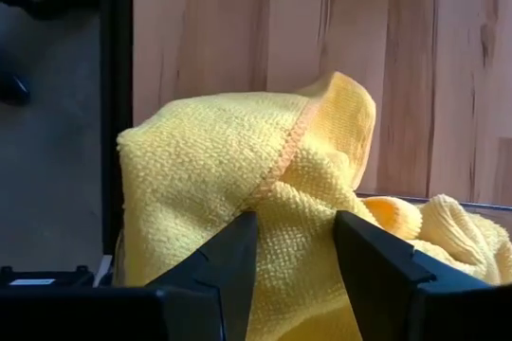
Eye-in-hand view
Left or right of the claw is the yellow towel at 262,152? My answer: left.
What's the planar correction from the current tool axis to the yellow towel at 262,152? Go 0.6 in to the left and 0.9 in up.
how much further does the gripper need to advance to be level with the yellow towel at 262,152 I'd say 0.5 in.
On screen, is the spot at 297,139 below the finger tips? No.
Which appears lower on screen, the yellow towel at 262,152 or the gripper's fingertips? In the image, the gripper's fingertips appear lower than the yellow towel at 262,152.
